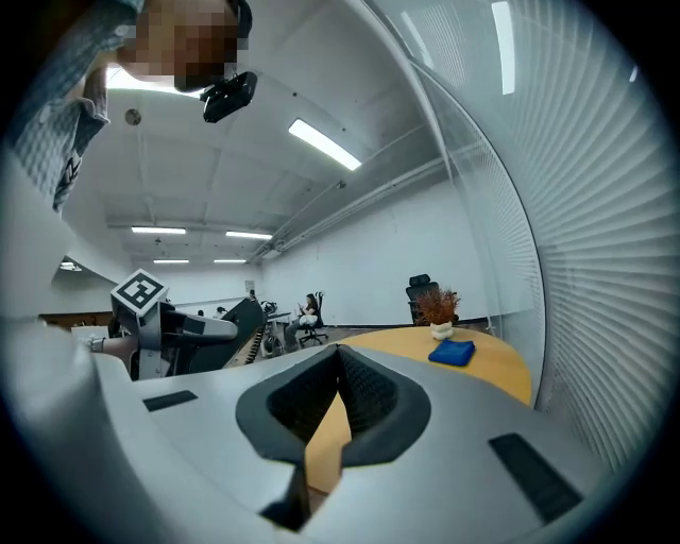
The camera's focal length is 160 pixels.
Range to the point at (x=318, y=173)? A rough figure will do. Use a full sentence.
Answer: The distance from the camera to the point at (x=318, y=173) comes out to 3.2 meters.
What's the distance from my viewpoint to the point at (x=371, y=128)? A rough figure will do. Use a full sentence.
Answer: The point at (x=371, y=128) has a depth from the camera of 2.2 meters.
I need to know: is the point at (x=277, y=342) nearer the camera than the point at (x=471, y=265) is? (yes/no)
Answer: No.
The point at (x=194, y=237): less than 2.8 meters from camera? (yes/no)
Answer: No.
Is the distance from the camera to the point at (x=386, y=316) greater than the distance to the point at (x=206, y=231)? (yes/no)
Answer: No.
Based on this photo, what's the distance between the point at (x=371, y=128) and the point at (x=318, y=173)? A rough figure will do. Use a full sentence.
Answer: From the point at (x=371, y=128) to the point at (x=318, y=173) it is 1.5 meters.
